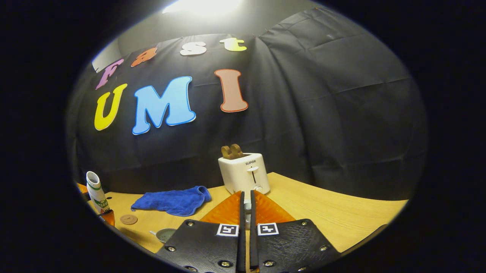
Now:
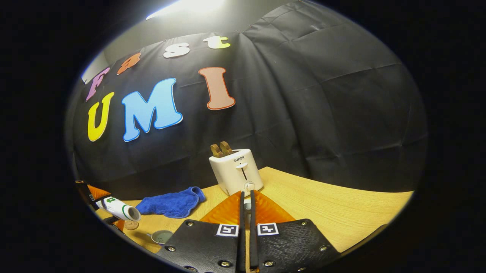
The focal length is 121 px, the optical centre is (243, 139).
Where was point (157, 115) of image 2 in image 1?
[169, 111]
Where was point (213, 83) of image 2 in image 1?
[228, 86]
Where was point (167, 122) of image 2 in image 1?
[179, 120]
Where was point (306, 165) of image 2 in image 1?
[311, 173]
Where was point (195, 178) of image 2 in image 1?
[201, 177]
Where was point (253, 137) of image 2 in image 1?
[262, 141]
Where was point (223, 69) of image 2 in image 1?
[238, 73]
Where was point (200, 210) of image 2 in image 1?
[204, 210]
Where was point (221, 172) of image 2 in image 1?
[231, 174]
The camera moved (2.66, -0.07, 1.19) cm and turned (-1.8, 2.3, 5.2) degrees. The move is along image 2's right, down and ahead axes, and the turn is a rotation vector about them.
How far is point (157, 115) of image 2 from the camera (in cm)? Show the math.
In image 1: (169, 111)
Lens distortion: too large to triangulate
Depth by eye ≈ 48.5 cm
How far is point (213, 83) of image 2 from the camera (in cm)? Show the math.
In image 1: (228, 86)
Lens distortion: too large to triangulate
Depth by eye ≈ 63.3 cm
